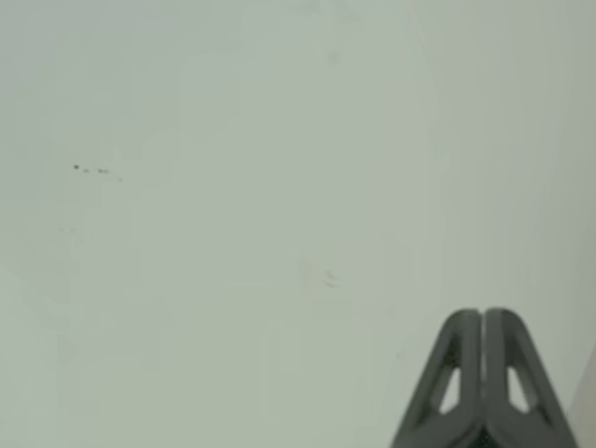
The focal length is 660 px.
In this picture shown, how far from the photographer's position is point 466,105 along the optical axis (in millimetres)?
605

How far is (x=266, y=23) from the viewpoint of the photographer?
0.62 meters

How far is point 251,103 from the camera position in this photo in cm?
66.4

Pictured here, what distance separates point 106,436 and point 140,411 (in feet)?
0.20

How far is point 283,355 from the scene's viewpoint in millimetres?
817

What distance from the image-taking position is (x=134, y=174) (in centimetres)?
73.6

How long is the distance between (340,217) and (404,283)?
10.4 centimetres

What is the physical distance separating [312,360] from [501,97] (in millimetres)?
397

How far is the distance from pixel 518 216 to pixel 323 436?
0.42m

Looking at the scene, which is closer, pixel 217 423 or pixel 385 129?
pixel 385 129

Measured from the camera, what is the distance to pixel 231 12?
0.63m

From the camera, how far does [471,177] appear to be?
63.7cm

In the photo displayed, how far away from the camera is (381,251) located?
0.71 meters

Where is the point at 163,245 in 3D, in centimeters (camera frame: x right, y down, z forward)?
(-14.0, 2.4, 77.5)

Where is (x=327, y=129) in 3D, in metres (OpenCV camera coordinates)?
(0.030, -0.091, 0.656)

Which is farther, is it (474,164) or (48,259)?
(48,259)

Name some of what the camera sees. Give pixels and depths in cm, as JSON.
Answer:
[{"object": "pale wall", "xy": [96, 153], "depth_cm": 73.2}]
